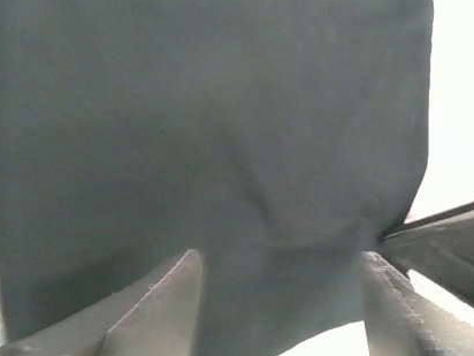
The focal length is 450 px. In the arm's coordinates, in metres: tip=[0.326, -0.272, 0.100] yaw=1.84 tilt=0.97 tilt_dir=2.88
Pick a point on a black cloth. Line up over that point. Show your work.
Black cloth: pixel (161, 83)
Where the gripper would land: (175, 227)
Gap right in the picture ≈ -0.011 m
Gap up in the picture ≈ 0.067 m
Picture right, in the arm's axes = (cos(yaw), sin(yaw)) = (cos(1.84), sin(1.84)) = (-0.266, 0.964)
Picture up, in the arm's axes = (-sin(yaw), cos(yaw)) = (-0.964, -0.266)
Move = gap right * picture right + gap up * picture up = -0.011 * (-0.266, 0.964) + 0.067 * (-0.964, -0.266) = (-0.062, -0.028) m
Goal = tip + move = (0.326, -0.272) + (-0.062, -0.028) = (0.264, -0.300) m
Distance to move = sqrt((-0.062)^2 + (-0.028)^2) = 0.068 m
Already lined up (within 0.02 m)? 0.068 >= 0.02, so no
